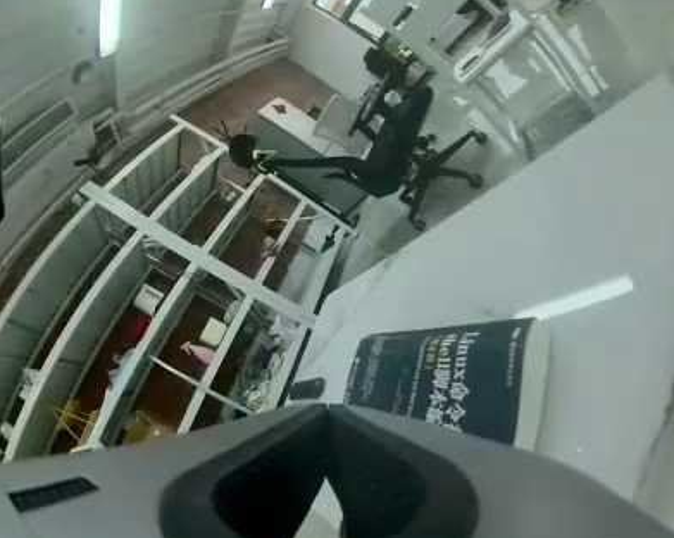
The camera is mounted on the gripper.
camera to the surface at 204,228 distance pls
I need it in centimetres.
The depth is 203.3 centimetres.

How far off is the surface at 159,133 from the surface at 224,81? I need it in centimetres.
That's roughly 126.1 centimetres.

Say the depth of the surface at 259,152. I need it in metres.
Close to 2.136 metres.

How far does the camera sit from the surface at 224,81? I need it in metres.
Somewhere near 2.736 metres.

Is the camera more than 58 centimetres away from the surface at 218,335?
yes

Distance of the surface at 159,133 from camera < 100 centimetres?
no

